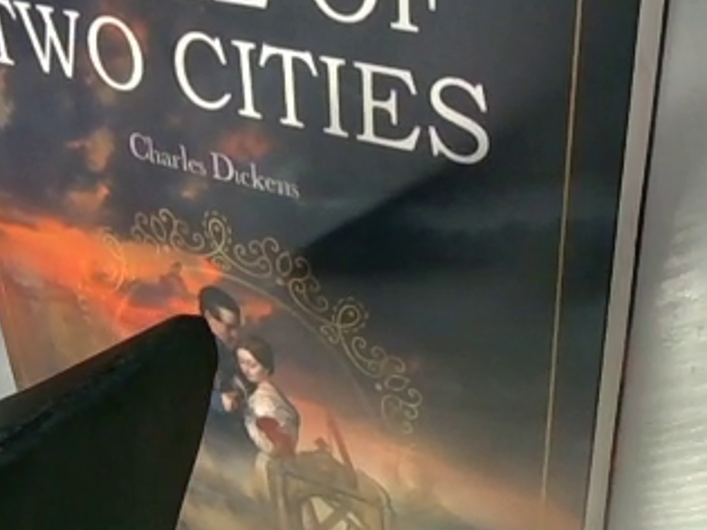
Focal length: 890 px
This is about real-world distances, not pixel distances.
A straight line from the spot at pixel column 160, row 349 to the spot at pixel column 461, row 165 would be 2 inches long.
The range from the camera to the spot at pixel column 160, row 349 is 5 inches.
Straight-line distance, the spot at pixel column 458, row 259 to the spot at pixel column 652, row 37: 2 inches.
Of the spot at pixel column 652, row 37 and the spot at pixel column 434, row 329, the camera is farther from the spot at pixel column 434, row 329.
